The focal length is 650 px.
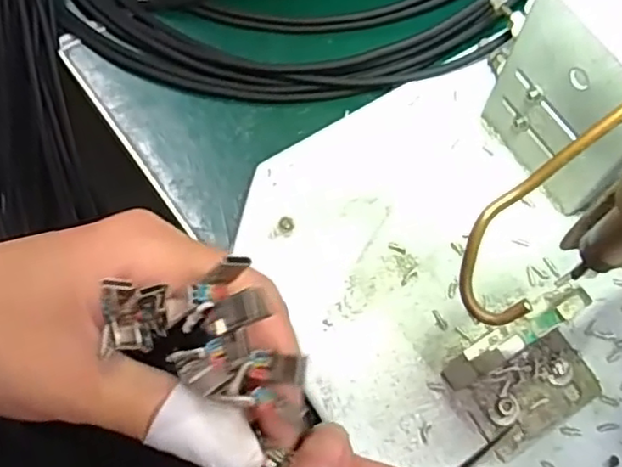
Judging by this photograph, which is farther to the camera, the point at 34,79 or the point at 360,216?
the point at 34,79

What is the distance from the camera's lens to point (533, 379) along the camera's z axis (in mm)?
245

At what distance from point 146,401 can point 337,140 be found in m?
0.151

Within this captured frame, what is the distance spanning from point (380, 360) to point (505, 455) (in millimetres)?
58

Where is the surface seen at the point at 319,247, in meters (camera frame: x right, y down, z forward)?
(0.004, 0.006, 0.268)

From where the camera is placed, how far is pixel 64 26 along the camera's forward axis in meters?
0.323

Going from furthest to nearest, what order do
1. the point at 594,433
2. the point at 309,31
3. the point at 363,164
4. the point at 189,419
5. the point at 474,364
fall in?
the point at 309,31 → the point at 363,164 → the point at 594,433 → the point at 474,364 → the point at 189,419

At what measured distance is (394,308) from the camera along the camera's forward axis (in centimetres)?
25.9

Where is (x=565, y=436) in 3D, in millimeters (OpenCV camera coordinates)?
(97, 77, 240)

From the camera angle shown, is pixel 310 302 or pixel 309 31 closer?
pixel 310 302

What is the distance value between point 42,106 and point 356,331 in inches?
7.83

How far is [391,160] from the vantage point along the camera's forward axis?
0.283 metres

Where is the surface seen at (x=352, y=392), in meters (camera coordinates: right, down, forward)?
(0.016, 0.061, 0.246)

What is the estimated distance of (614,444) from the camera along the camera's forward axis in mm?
240

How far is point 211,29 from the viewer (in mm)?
322

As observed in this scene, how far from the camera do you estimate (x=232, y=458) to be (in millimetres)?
173

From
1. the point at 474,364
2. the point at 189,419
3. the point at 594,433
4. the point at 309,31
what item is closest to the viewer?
the point at 189,419

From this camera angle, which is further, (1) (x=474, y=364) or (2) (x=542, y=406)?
(2) (x=542, y=406)

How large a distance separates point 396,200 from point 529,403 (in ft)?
0.320

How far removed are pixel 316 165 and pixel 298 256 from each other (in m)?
0.043

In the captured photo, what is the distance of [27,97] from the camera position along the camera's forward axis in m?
0.332

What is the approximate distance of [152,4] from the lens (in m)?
0.324
